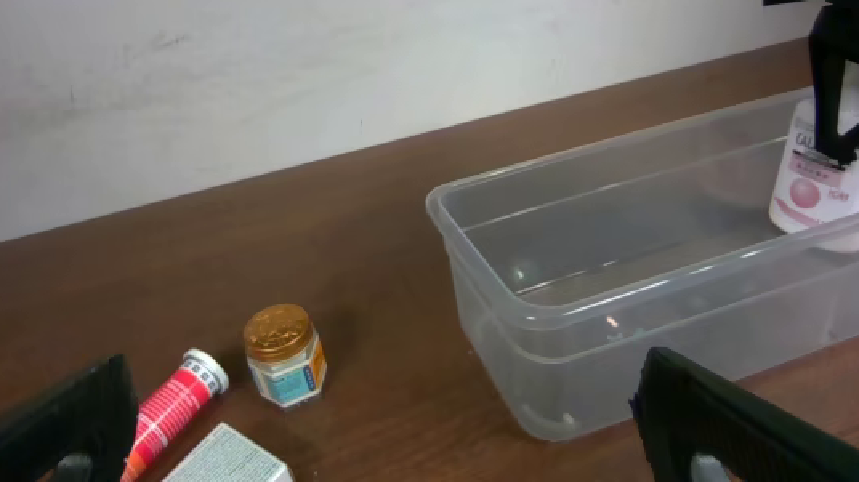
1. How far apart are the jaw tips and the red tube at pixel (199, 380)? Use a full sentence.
The distance separating the red tube from the fingertips is 253 mm.
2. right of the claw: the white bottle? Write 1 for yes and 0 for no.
1
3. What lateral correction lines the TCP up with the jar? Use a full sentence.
The lateral shift required before the jaws line up with the jar is 62 mm left.
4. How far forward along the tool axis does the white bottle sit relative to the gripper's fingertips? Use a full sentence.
The along-axis distance from the fingertips to the white bottle works out to 241 mm.
